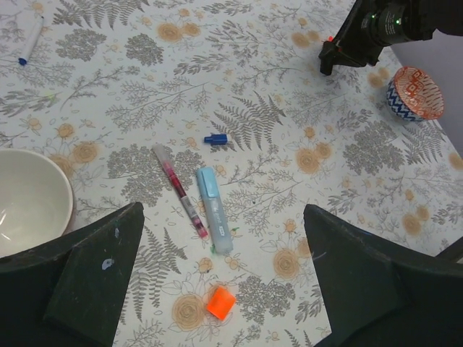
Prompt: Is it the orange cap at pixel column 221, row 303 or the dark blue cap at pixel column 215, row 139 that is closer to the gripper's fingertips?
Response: orange cap

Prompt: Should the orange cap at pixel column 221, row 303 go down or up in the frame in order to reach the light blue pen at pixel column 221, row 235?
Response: up

